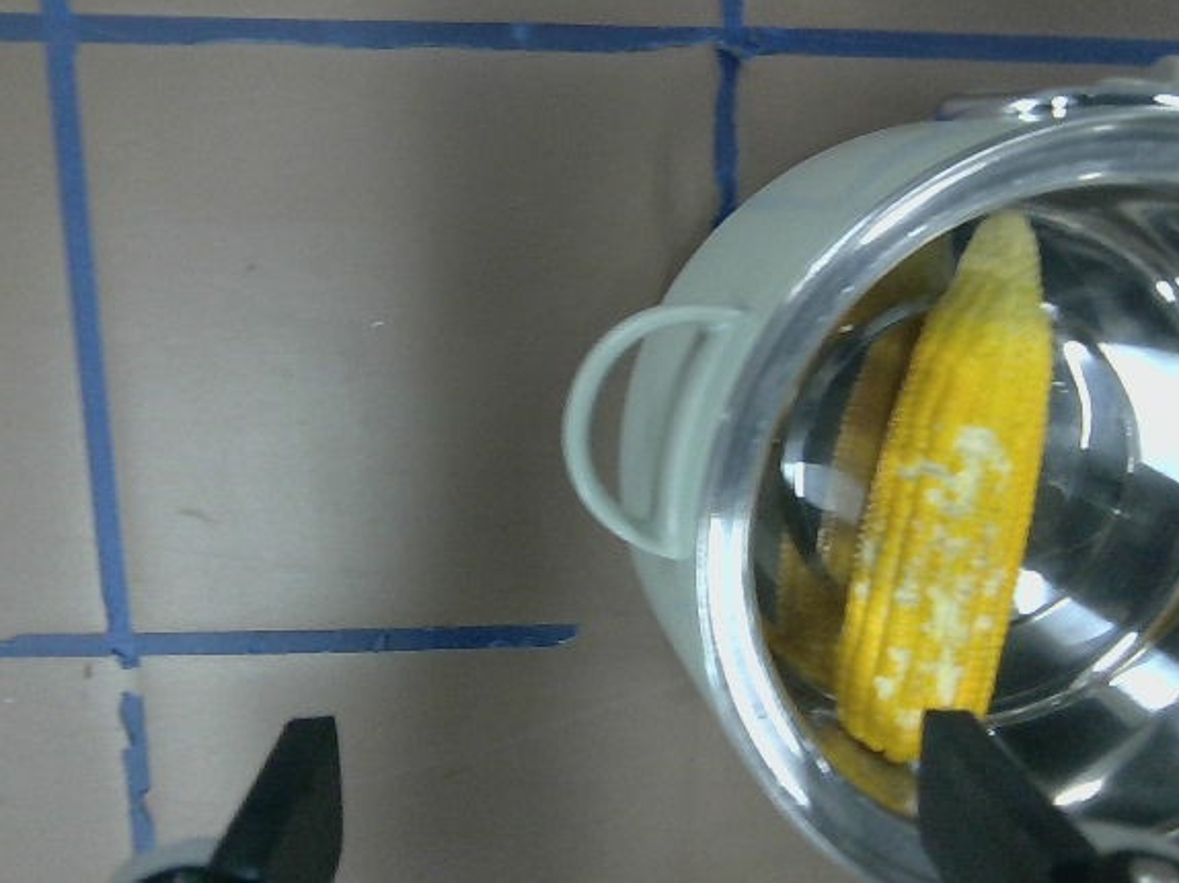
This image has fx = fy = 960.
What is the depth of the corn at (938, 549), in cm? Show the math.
Actual size ≈ 18.2 cm
Endpoints: (892, 758), (1014, 215)
Size in pixels = √((1014 − 892)² + (758 − 215)²) = 557 px
Depth = focal length × actual size ÷ size in pixels = 960 × 18.2 ÷ 557 = 31.4 cm
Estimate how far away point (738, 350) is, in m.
0.253
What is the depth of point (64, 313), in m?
0.366
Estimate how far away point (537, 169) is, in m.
0.365
